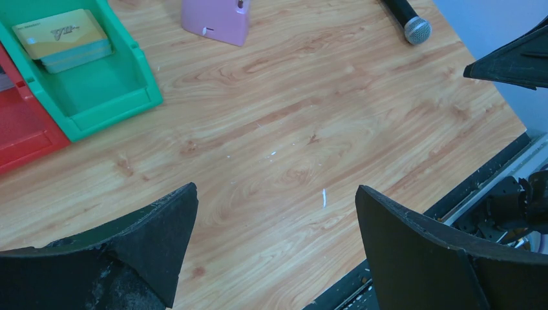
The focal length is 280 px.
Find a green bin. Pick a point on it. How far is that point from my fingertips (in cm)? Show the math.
Where the fingertips would meet: pixel (276, 190), depth ≈ 14.9 cm
Green bin: pixel (95, 93), depth ≈ 38.4 cm
Forward = object depth - fingertip depth = 38.4 - 14.9 = 23.5 cm
Right of the fingertips ≈ -25.3 cm
Down from the fingertips ≈ -10.6 cm
Total distance = sqrt(forward^2 + right^2 + down^2) = sqrt(23.5^2 + (-25.3)^2 + (-10.6)^2) = 36.1 cm
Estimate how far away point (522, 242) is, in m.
0.527
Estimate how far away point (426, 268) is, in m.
0.080
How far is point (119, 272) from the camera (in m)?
0.076
